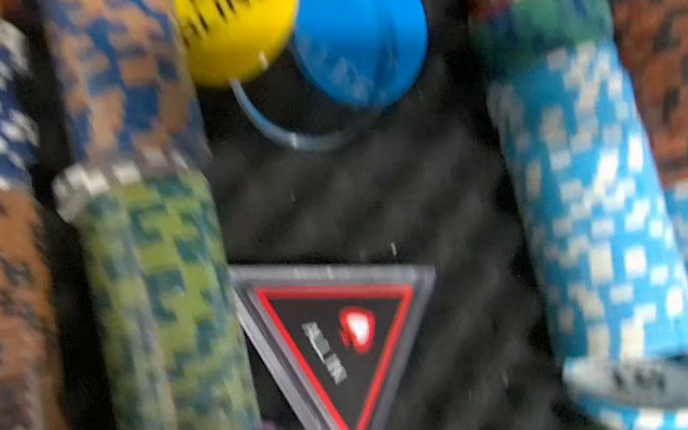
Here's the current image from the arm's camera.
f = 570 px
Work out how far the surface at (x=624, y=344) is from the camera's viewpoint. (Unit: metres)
approximately 0.213 m
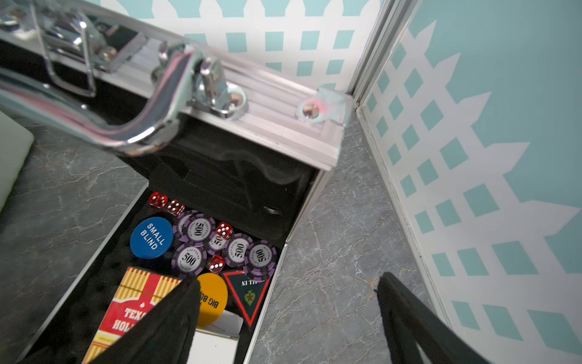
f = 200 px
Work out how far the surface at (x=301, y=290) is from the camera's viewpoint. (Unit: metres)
approximately 0.268 m
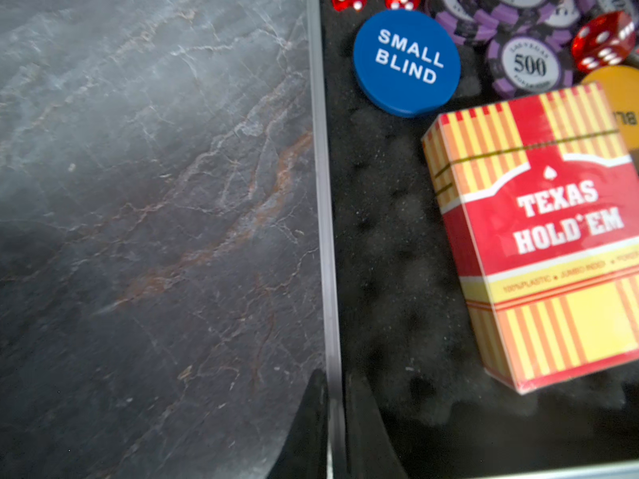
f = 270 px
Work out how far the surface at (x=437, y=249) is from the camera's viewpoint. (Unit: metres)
approximately 0.108 m
